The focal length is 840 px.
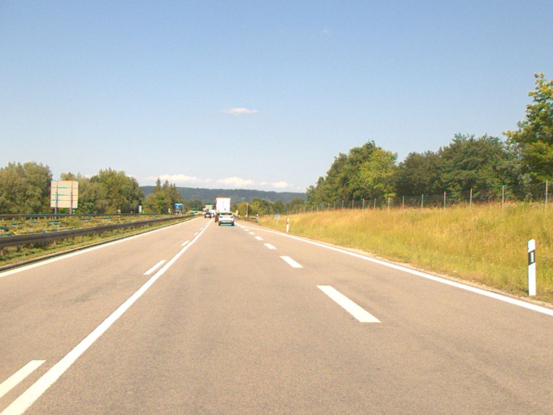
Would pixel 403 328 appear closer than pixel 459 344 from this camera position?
No

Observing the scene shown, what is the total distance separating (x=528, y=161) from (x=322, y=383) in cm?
3631

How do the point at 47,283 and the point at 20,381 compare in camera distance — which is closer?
the point at 20,381

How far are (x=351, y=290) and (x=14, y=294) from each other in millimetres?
6452

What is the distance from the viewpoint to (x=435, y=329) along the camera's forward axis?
11264mm

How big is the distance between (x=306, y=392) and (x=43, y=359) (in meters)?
3.07

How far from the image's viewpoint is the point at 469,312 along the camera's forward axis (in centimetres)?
1333

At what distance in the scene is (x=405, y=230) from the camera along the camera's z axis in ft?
148

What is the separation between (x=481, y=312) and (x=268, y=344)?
482 cm

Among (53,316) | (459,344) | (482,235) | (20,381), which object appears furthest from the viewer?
(482,235)

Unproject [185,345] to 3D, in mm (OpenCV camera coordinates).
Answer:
(-1054, 1530, 9773)

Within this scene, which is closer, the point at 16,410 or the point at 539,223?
the point at 16,410

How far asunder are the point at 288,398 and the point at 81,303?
25.3 feet

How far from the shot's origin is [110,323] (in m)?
11.6

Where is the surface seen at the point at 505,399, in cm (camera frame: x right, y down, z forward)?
(189, 151, 707)

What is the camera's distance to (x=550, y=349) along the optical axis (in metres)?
9.84

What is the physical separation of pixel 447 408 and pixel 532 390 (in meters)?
1.15

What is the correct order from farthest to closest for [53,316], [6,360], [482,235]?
[482,235], [53,316], [6,360]

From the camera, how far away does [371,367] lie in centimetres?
856

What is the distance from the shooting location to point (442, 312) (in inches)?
526

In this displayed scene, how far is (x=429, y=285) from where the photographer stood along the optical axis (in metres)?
18.4

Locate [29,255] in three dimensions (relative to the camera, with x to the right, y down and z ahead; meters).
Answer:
(-7.77, 1.42, 26.23)

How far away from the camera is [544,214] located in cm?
3184
